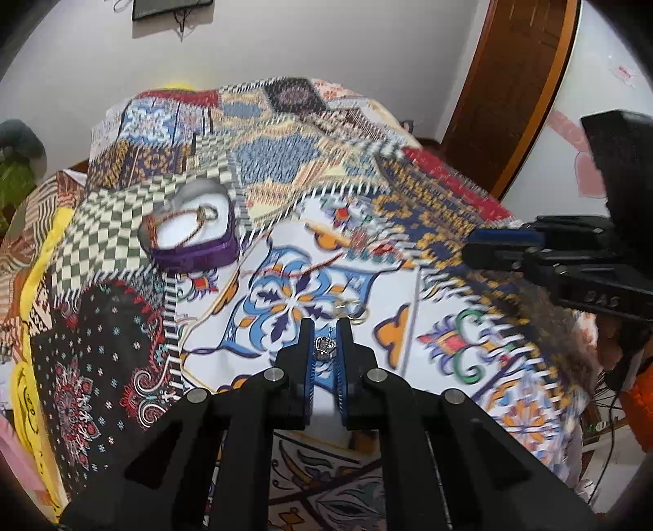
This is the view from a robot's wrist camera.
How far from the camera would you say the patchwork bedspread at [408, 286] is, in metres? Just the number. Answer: 0.163
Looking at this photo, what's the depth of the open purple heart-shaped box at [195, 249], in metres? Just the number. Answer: 0.182
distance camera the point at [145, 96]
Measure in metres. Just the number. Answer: 0.389
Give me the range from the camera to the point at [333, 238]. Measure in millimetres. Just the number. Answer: 194
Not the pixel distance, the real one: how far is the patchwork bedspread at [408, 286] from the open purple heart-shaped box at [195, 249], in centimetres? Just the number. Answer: 16.4
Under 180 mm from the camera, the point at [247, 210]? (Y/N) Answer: N
